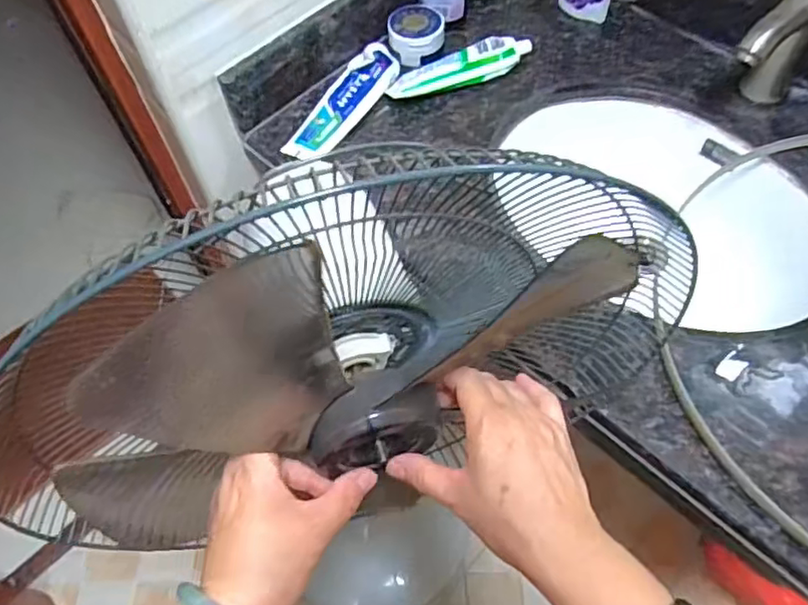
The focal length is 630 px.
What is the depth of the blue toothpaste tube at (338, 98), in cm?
72.1
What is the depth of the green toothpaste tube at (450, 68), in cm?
74.0
